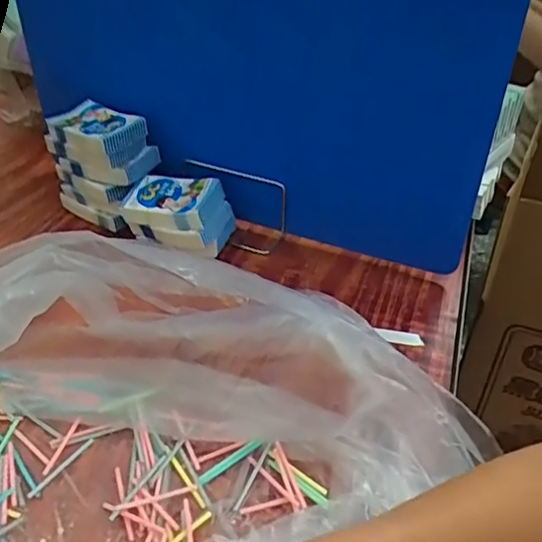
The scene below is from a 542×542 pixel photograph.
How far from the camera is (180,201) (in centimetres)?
64.9

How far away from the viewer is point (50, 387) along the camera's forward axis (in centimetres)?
51.1

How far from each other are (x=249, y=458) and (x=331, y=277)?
0.260 meters

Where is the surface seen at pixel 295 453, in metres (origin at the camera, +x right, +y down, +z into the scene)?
(0.020, 0.148, 0.450)

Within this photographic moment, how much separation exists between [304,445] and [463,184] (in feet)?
0.991

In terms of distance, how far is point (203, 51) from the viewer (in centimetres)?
54.2

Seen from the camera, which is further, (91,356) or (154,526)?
(91,356)

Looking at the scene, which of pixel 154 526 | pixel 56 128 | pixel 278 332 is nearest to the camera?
pixel 154 526

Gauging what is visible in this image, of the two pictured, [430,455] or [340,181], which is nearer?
[430,455]

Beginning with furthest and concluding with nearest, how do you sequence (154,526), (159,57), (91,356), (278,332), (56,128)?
(56,128)
(159,57)
(91,356)
(278,332)
(154,526)

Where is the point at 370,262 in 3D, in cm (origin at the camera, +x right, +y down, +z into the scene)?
(11.9, -1.0, 65.9)

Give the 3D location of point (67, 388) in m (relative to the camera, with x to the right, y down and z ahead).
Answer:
(-0.186, 0.108, 0.506)

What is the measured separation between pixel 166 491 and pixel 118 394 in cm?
11.2

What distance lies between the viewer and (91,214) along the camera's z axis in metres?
0.724

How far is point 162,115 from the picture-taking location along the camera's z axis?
0.671 meters

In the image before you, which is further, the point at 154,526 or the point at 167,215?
the point at 167,215

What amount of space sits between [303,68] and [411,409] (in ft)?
0.921

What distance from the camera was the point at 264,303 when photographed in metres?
0.444

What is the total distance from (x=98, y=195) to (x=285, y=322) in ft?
1.189

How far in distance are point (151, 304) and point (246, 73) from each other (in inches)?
9.09

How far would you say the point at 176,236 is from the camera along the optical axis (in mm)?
647

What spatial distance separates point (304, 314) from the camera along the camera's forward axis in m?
0.438

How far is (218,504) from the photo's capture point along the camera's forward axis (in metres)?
0.420
